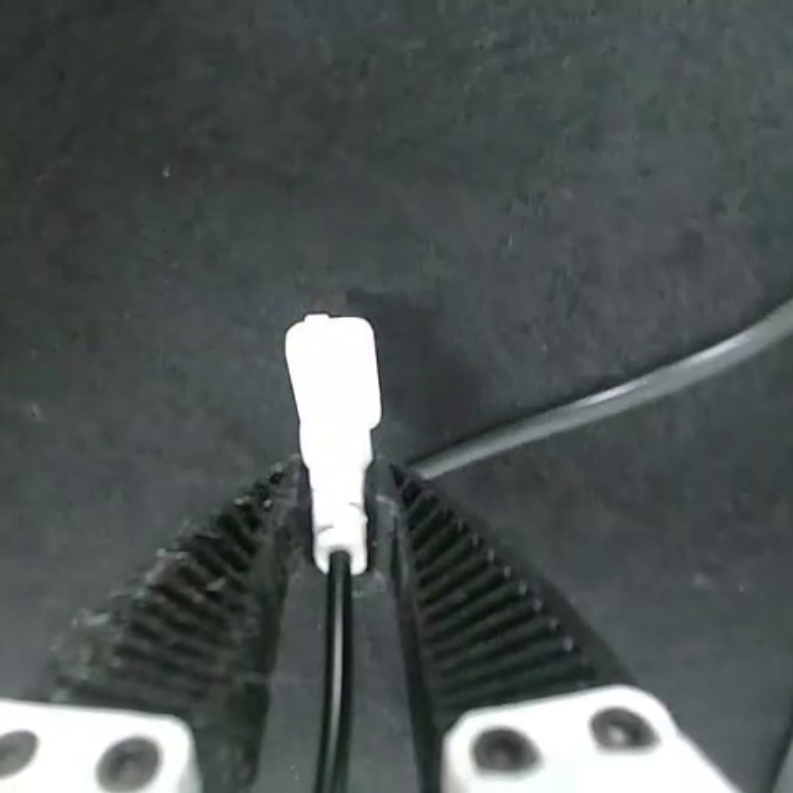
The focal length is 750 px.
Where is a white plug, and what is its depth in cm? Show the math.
Pixel: (332, 389)
Edges: (326, 314), (354, 563)
Size in the image = √((354 - 326)² + (563 - 314)²) = 251 px
True size ≈ 4.2 cm
Distance from the camera = focal length × true size / size in the image = 750 × 4.2 / 251 = 12.5 cm
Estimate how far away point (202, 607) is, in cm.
9.4
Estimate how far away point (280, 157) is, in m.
0.127
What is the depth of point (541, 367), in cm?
14.4
